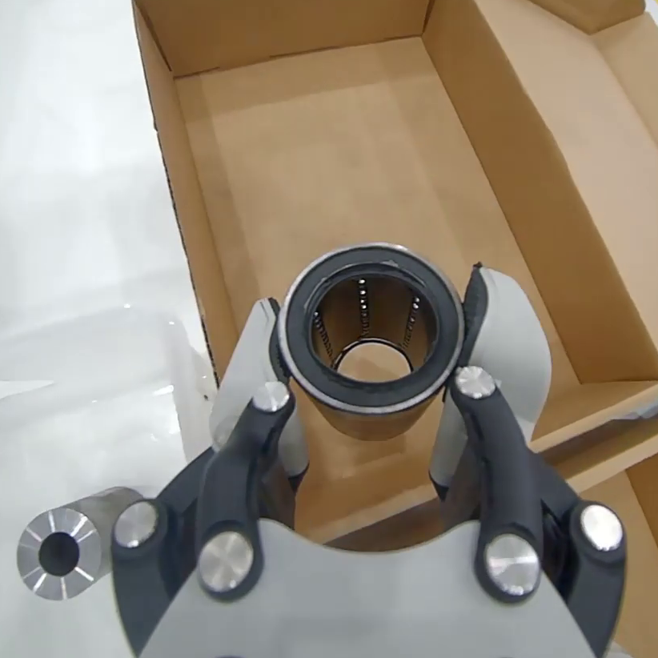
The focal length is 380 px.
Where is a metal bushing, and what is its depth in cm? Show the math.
Pixel: (60, 553)
Edge pixels: (69, 503), (95, 581)
Span in the image = sqrt((95 - 69)^2 + (581 - 503)^2) = 82 px
Physical span ≈ 3.5 cm
Distance = focal length * physical span / span in the image = 380 * 3.5 / 82 = 16.2 cm
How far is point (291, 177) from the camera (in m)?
0.268
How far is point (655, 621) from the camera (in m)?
0.215
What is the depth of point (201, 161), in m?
0.264
